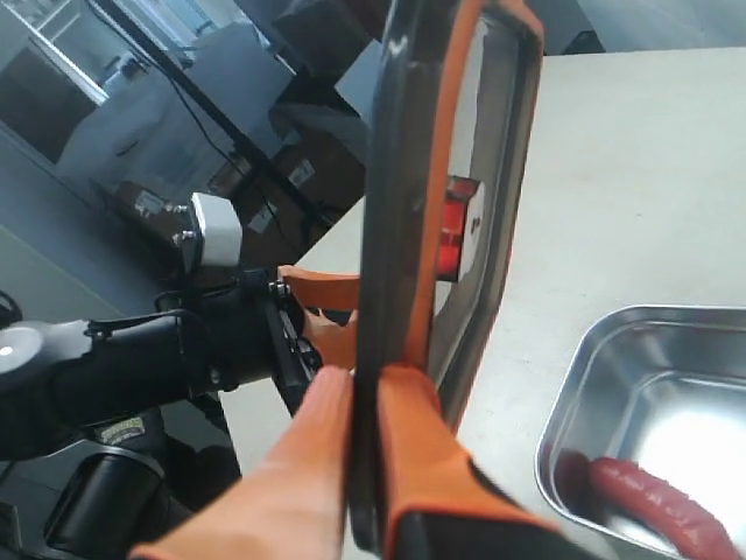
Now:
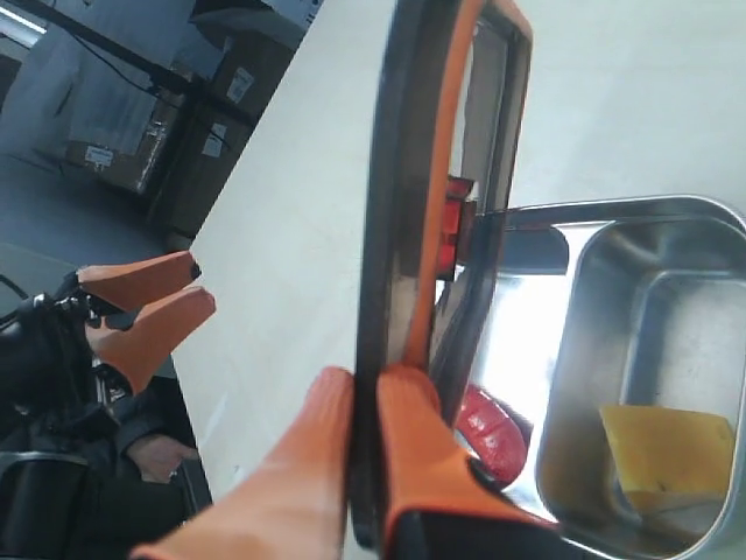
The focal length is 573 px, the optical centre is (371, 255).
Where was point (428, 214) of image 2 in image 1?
moved
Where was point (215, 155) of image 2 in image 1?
[258, 231]
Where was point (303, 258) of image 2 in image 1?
hidden
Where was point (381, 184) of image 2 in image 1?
moved
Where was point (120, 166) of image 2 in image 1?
[166, 216]
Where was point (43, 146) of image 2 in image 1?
[98, 179]
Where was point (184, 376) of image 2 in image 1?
[236, 421]
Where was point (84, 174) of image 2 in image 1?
[128, 215]
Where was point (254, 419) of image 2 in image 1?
hidden
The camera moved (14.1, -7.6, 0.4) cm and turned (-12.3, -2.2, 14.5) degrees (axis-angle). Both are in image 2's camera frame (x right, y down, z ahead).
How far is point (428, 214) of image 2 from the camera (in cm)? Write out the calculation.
Match in image 1: it moved, so can't triangulate
Depth by eye ≈ 10.9 cm
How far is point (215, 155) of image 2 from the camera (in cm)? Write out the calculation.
Match in image 1: (258, 231)
Lens distortion: small
Without the rotation = (258, 231) rotated by (12.3, 2.2, -14.5) degrees = (260, 134)
Shift in x = 260 − 215 = 45 px
Pixels from centre = 260 − 371 = -111 px
Depth = (focal length × move right − pixels from centre × move ahead) ÷ shift = (573 × 14.1 − (-111) × 0.4) ÷ 45 = (8079.3 − (-44.4)) ÷ 45 = 8123.7 ÷ 45 = 180.5 cm
